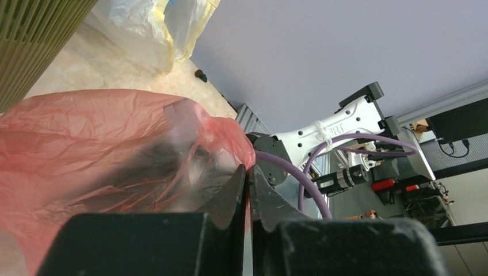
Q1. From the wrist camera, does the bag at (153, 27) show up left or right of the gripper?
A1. Left for the bag at (153, 27).

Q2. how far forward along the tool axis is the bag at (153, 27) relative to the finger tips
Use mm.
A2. The bag at (153, 27): 369 mm.

